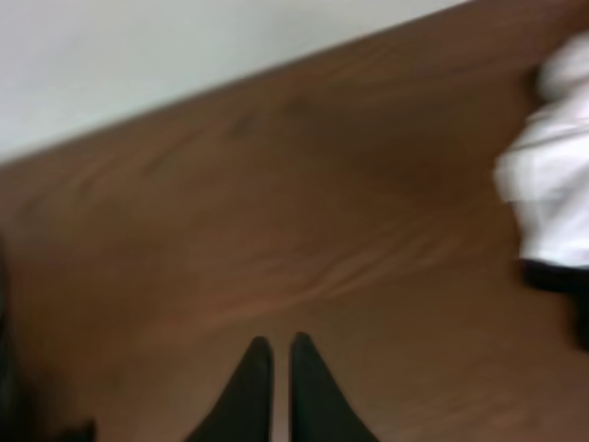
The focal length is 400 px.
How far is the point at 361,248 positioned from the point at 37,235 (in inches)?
17.85

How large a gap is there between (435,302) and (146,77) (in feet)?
1.55

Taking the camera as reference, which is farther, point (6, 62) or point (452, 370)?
point (6, 62)

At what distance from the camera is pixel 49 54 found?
471 millimetres

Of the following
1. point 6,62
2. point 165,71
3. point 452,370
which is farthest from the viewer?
point 165,71

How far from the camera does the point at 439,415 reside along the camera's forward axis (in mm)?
407

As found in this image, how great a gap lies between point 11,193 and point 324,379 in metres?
0.68

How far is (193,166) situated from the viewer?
0.55m

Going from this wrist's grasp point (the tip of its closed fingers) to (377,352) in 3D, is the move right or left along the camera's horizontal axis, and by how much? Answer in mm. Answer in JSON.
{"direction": "right", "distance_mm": 94}

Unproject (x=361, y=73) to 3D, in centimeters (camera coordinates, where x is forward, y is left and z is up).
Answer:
(56.7, -9.5, 21.0)

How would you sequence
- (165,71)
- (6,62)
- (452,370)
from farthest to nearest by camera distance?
(165,71) → (6,62) → (452,370)

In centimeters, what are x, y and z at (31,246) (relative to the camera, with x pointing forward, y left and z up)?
(54.7, 37.3, -3.6)

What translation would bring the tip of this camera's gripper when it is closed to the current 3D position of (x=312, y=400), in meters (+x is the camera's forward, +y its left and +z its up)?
(-0.029, -0.007, 0.004)

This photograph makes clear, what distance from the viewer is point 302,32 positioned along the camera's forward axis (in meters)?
0.55

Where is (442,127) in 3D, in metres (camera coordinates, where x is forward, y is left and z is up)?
(0.520, -0.191, 0.121)

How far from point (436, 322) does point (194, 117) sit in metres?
0.43

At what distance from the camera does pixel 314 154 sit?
534mm

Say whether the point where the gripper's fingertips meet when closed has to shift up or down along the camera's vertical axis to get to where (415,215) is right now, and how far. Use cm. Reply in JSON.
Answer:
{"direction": "up", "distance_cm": 4.1}

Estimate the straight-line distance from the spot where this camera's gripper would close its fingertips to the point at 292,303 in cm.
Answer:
37.9

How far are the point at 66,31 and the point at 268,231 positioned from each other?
0.34 metres

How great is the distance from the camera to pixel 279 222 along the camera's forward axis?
507 mm

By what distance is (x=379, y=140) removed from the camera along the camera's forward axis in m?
0.53

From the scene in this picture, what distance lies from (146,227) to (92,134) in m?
0.20

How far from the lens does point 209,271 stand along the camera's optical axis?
0.50 m

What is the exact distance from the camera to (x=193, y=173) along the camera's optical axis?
1.805 ft

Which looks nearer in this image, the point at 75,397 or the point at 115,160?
the point at 75,397

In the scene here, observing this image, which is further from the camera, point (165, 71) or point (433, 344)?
point (165, 71)
